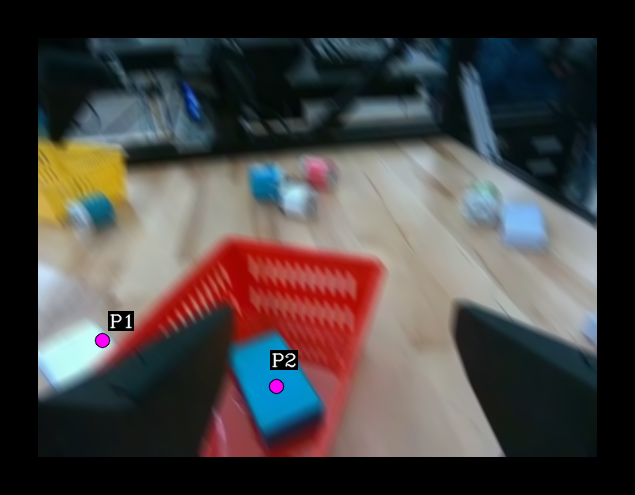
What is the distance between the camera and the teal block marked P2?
20.5cm.
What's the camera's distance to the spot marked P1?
22.7cm.
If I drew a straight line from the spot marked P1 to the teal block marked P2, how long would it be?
11.3cm.
